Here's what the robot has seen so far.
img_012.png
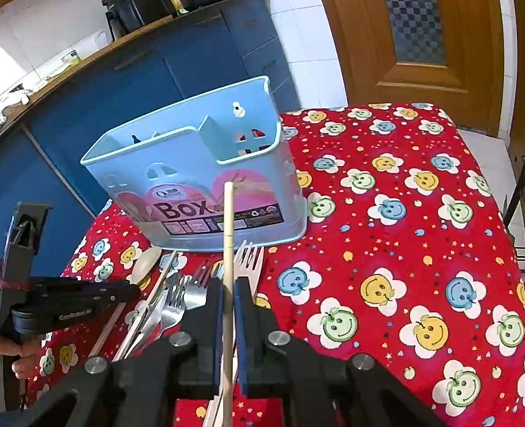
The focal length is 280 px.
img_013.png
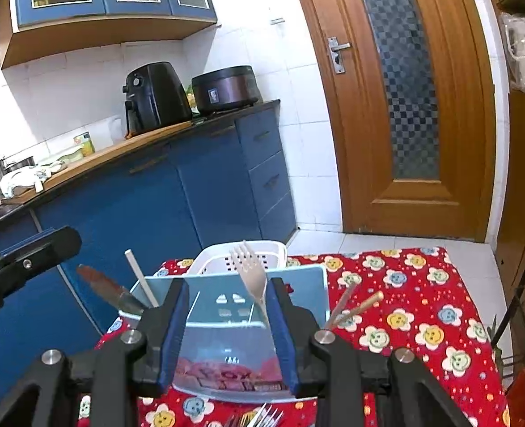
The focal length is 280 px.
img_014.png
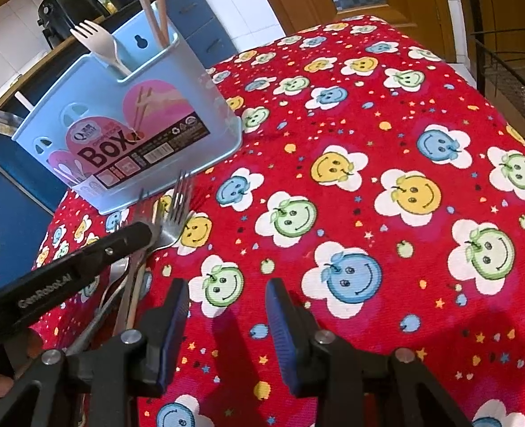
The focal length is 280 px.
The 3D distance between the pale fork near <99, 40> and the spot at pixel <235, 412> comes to 29.0 cm.
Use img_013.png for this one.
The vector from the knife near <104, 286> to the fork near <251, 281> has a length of 13.6 cm.
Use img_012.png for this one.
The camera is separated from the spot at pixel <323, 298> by 21.6 cm.
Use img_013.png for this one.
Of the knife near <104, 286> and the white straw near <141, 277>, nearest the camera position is the knife.
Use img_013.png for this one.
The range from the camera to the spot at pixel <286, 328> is 8.6 cm.
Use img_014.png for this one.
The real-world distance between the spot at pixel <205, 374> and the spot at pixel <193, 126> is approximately 17.8 cm.
